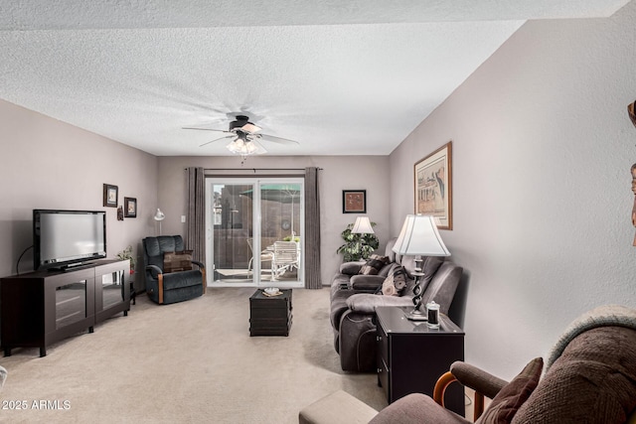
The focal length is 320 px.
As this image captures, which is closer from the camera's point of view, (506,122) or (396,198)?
(506,122)

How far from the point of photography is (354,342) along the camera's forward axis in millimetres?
2746

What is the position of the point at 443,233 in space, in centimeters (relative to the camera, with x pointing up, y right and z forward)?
(-23, 133, 339)

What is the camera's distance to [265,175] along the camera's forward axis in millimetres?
6273

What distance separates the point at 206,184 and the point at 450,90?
482 cm

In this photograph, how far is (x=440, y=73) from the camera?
2691mm

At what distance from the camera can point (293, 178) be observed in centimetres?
630

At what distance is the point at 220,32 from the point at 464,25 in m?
1.57

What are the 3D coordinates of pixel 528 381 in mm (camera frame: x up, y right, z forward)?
(-531, 657, 1004)

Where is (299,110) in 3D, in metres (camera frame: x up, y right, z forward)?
(1.15, -0.21, 3.65)

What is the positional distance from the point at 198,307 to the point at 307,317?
176cm

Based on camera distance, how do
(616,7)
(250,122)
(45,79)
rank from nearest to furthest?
(616,7), (45,79), (250,122)

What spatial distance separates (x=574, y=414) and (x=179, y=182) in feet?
21.8

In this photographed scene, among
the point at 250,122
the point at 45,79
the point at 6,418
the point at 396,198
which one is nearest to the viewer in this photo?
the point at 6,418

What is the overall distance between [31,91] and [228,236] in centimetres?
379

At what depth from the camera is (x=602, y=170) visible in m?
1.43

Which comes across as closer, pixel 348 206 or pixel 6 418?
pixel 6 418

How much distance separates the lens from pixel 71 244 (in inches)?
150

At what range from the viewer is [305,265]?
617 centimetres

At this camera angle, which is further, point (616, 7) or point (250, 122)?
point (250, 122)

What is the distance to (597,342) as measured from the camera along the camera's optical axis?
0.83 metres

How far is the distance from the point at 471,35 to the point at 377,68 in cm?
72

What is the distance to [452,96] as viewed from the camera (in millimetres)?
3086
